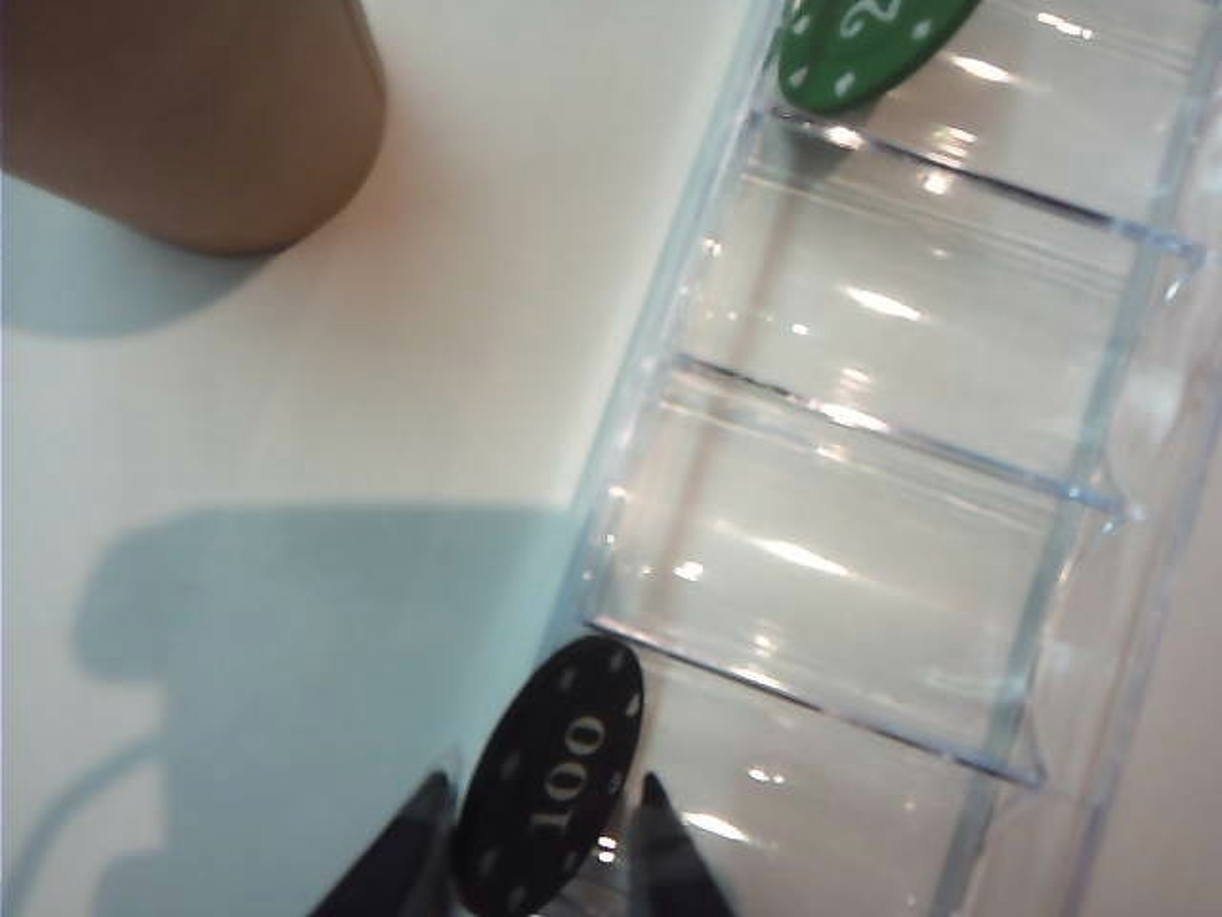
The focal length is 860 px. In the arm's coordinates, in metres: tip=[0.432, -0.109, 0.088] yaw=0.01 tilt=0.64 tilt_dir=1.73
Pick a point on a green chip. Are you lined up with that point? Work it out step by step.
Green chip: at (846, 48)
Spot straight below the gripper: (578, 762)
Error right in the image: about 0.036 m
Error up in the image: about 0.103 m
Image right, in the arm's axes = (cos(yaw), sin(yaw)) = (cos(0.01), sin(0.01)) = (1.000, 0.010)
Image up, in the arm's axes = (-sin(yaw), cos(yaw)) = (-0.010, 1.000)
Move = error right * image right + error up * image up = 0.036 * (1.000, 0.010) + 0.103 * (-0.010, 1.000) = (0.035, 0.103) m
Goal = tip + move = (0.432, -0.109) + (0.035, 0.103) = (0.467, -0.006) m
Length of the move = sqrt(0.035^2 + 0.103^2) = 0.109 m
Lined up (within 0.02 m)? 0.109 >= 0.02, so no
